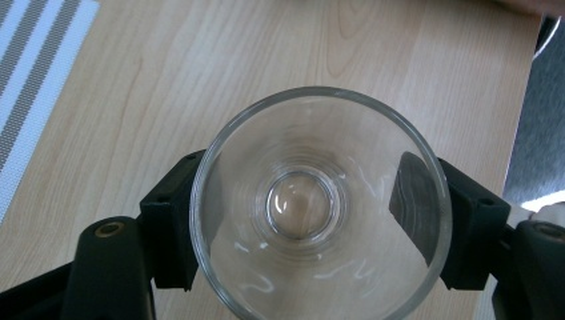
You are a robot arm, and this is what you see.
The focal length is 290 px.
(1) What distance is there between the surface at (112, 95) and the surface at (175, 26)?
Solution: about 0.064 m
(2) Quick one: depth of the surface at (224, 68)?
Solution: about 0.197 m
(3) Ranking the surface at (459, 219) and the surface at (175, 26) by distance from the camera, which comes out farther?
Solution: the surface at (175, 26)
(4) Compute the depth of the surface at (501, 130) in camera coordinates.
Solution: about 0.190 m
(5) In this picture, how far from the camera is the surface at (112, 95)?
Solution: about 0.195 m
